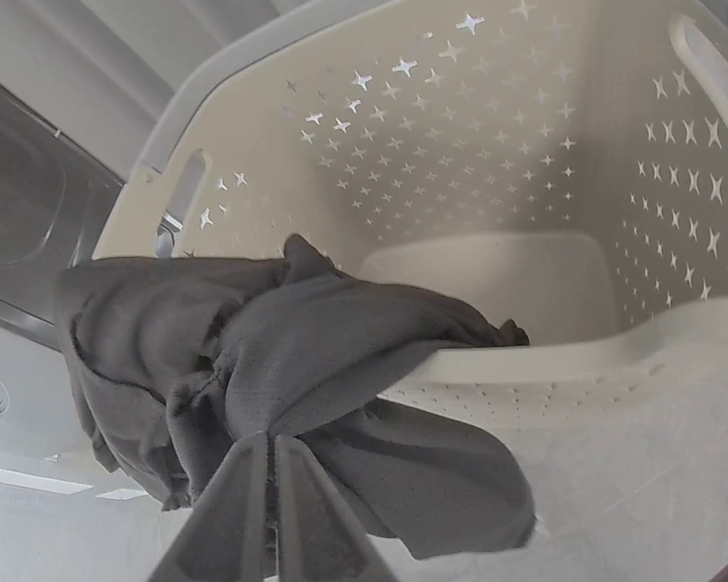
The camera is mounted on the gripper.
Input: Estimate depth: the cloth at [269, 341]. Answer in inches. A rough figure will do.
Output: ~5in
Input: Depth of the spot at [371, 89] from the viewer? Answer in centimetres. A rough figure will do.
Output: ~29cm
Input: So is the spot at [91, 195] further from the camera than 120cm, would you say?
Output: no
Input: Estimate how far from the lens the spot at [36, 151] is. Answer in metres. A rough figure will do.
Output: ~0.39m
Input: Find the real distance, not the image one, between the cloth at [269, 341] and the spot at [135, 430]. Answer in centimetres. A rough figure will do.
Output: ~8cm
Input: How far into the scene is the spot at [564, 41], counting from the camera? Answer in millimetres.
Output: ~225mm
